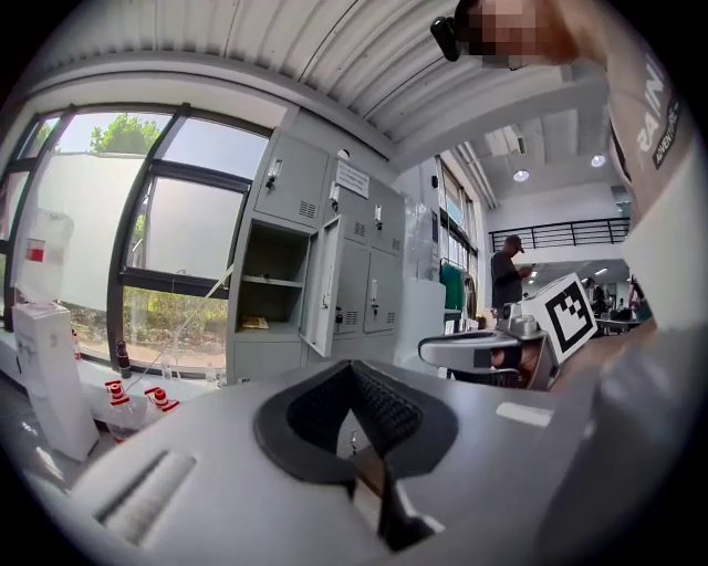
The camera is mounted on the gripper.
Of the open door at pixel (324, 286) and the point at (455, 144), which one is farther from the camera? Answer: the point at (455, 144)
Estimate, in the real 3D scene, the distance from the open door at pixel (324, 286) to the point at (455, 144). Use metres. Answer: 1.93 meters
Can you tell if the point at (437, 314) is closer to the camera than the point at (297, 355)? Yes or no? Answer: no
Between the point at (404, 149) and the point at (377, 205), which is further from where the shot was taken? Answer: the point at (404, 149)
